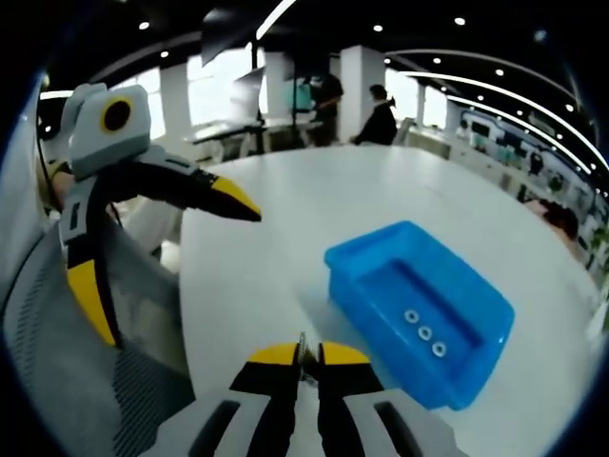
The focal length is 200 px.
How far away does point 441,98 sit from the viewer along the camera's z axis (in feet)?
11.31

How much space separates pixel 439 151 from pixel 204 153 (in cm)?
418.3

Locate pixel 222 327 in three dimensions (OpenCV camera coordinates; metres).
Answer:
(-0.081, 0.080, 0.169)

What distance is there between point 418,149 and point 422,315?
1088 millimetres

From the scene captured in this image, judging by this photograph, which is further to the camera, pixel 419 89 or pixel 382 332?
pixel 419 89

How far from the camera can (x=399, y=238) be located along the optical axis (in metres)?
0.21

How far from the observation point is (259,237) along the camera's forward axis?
28.0cm

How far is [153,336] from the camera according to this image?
0.469 ft

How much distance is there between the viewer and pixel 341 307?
0.18 meters

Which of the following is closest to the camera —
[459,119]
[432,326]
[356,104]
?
[432,326]

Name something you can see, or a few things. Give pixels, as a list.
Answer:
- tweezers [303, 345]

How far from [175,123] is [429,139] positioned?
4.48 m

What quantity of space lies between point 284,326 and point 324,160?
543 mm

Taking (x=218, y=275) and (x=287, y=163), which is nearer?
(x=218, y=275)

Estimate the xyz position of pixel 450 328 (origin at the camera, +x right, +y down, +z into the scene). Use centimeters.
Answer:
(14.7, 8.7, 15.4)

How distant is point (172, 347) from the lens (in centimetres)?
15.5

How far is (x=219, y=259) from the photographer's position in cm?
24.4

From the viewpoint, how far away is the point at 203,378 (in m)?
0.13
